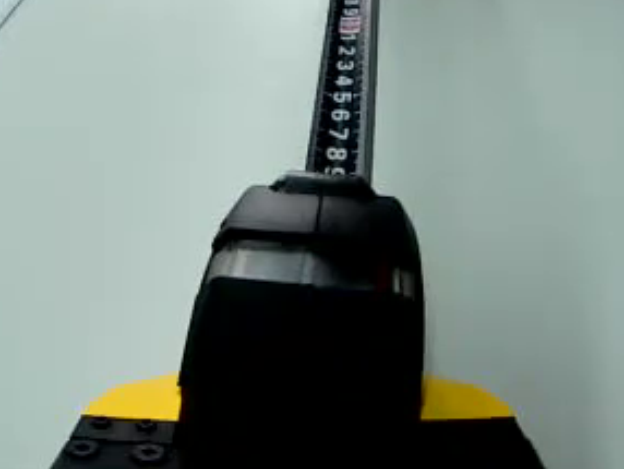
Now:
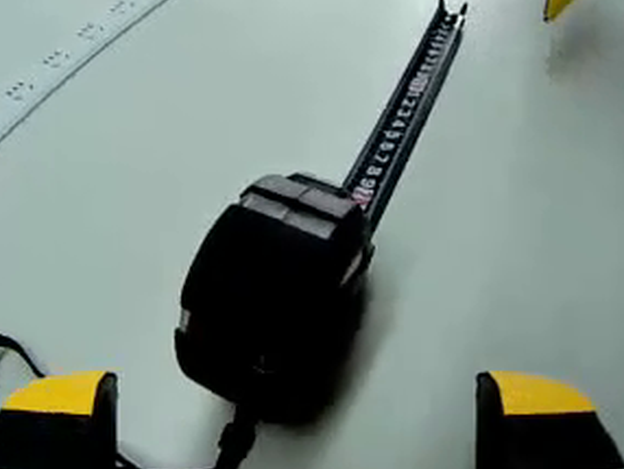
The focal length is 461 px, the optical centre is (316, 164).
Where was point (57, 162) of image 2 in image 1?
out of view
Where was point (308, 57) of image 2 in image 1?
[206, 16]
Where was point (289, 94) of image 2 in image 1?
[197, 65]
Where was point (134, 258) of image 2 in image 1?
[76, 333]
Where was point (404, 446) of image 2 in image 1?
hidden
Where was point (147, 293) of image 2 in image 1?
[110, 375]
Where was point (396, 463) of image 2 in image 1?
out of view
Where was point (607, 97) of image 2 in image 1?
out of view
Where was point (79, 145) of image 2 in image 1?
out of view
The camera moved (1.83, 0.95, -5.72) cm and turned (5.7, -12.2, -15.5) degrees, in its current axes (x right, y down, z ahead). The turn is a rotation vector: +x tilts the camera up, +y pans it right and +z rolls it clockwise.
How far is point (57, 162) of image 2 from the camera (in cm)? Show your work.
In image 1: out of view, so can't triangulate
Depth: about 25.8 cm
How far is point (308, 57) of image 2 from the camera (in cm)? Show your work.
In image 1: (206, 16)
Lens distortion: too large to triangulate
Depth: about 32.6 cm
